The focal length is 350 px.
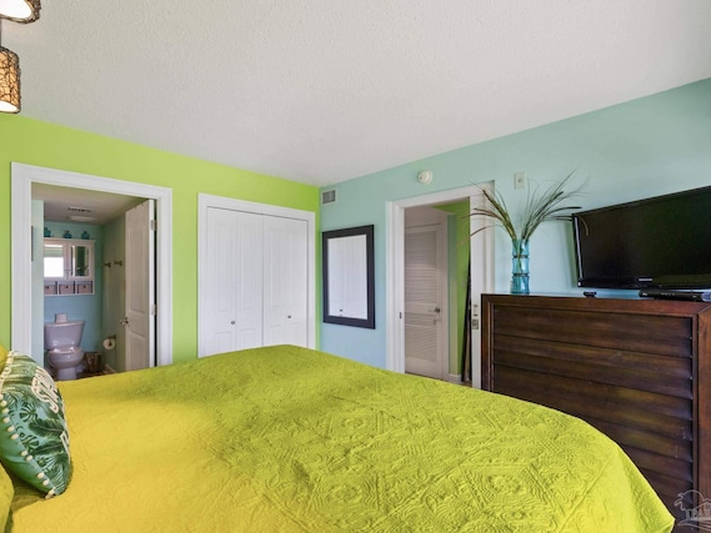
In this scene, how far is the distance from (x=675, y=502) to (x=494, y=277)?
4.78 feet

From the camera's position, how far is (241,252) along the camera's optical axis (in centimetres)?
326

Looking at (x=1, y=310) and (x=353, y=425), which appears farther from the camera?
(x=1, y=310)

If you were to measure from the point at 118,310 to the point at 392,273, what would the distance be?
11.1ft

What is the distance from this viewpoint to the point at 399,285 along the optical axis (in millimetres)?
3367

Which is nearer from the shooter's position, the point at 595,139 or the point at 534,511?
the point at 534,511

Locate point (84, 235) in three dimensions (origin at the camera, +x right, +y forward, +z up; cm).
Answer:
(-392, 490, 45)

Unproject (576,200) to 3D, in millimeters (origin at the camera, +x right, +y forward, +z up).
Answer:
(1408, 2267, 423)

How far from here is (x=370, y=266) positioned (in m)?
3.42

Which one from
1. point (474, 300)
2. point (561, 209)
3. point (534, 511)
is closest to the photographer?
point (534, 511)

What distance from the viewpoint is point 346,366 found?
185 cm

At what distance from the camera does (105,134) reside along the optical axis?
7.84ft

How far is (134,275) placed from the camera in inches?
121

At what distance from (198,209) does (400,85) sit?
1.97 meters

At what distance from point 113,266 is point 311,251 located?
2820mm

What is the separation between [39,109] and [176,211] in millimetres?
1024

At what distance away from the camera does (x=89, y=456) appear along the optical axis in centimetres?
92

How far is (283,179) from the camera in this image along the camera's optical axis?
3.55 metres

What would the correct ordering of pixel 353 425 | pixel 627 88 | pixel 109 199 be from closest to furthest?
pixel 353 425, pixel 627 88, pixel 109 199

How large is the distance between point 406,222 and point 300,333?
1.94m

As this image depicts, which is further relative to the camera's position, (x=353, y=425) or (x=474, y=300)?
(x=474, y=300)

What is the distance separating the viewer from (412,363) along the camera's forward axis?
443cm

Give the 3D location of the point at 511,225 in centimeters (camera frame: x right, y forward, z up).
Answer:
(108, 245, 29)
